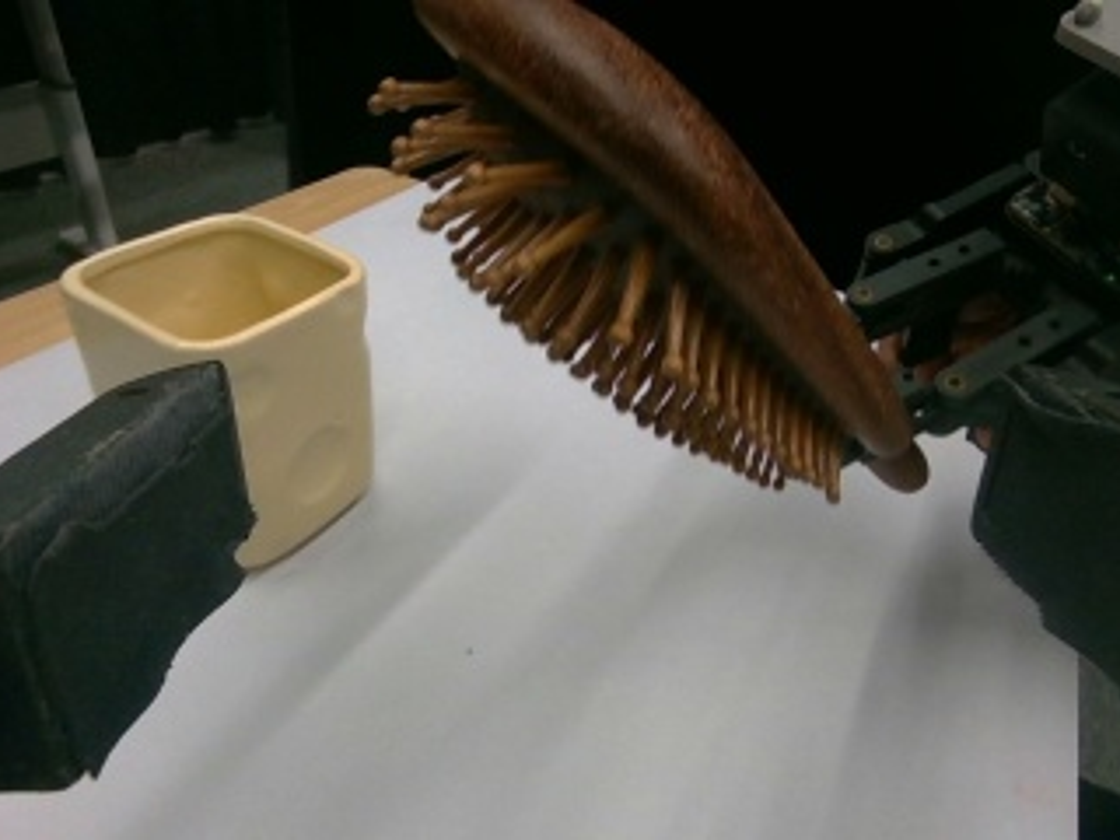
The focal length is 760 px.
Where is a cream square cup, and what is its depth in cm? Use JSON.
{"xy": [225, 288], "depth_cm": 31.6}
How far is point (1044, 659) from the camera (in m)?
0.31
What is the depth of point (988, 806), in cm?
25.7
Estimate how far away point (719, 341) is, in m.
0.15
